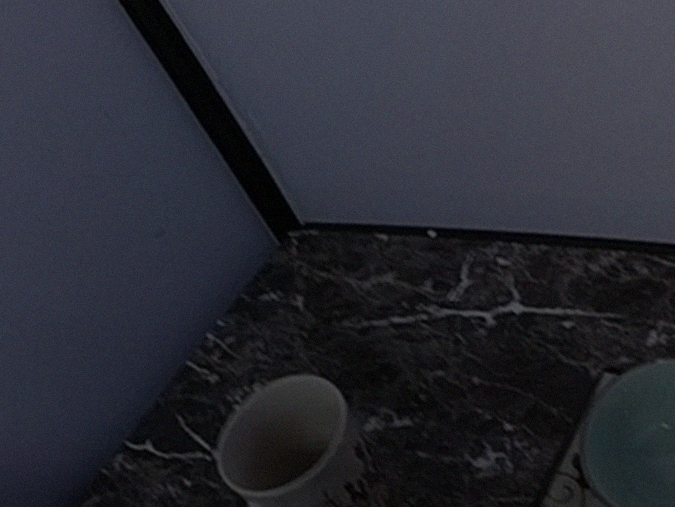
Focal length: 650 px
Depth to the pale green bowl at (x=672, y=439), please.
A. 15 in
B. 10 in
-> A. 15 in
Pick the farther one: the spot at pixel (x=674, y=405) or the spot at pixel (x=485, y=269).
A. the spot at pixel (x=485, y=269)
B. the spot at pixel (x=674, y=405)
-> A. the spot at pixel (x=485, y=269)
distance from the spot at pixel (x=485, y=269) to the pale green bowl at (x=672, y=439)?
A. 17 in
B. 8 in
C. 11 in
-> C. 11 in
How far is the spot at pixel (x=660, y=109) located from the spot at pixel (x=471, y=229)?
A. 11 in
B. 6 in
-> A. 11 in
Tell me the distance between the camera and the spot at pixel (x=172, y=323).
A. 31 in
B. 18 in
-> A. 31 in
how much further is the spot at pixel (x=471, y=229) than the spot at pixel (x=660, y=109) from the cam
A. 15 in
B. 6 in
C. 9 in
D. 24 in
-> C. 9 in
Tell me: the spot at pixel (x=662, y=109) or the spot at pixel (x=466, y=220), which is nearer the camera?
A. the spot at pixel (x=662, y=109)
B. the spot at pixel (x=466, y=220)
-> A. the spot at pixel (x=662, y=109)
